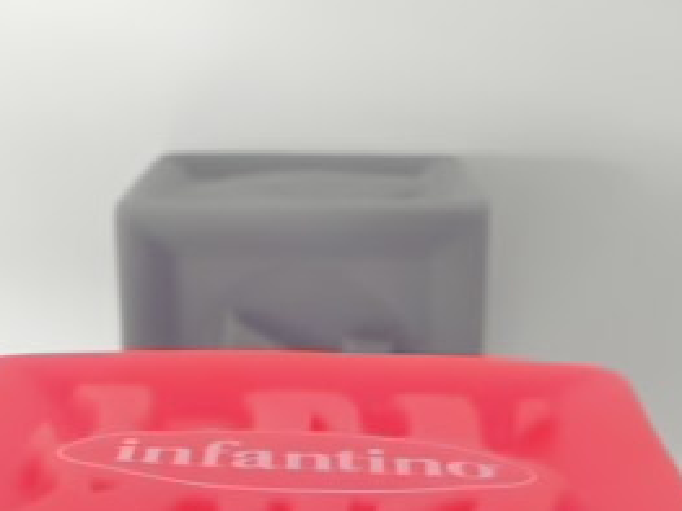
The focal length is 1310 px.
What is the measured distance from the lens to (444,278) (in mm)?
194

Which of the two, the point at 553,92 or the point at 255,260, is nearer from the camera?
the point at 255,260

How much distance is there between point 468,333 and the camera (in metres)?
0.196

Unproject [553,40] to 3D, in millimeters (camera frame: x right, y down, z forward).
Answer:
(37, -38, 237)

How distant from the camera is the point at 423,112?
240 millimetres

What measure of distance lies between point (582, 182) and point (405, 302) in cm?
6.1

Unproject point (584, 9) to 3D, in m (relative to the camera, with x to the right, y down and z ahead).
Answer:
(0.043, -0.043, 0.236)

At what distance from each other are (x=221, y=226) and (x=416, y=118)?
0.199 feet

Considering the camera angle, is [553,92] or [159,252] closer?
[159,252]

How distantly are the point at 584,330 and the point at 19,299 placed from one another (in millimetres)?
106

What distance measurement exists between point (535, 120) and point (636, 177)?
0.021 m

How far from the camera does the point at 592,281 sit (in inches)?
9.66

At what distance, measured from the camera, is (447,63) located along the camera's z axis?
23.8 centimetres

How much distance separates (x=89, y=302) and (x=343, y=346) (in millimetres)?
69

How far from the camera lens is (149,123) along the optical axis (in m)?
0.240

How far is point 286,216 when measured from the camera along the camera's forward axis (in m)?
0.192

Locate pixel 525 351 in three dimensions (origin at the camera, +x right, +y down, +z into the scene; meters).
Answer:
(0.035, 0.018, 0.247)

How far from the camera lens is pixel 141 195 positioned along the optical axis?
0.198 metres

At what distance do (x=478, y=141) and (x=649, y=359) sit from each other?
5.3 cm

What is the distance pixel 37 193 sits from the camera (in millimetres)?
243
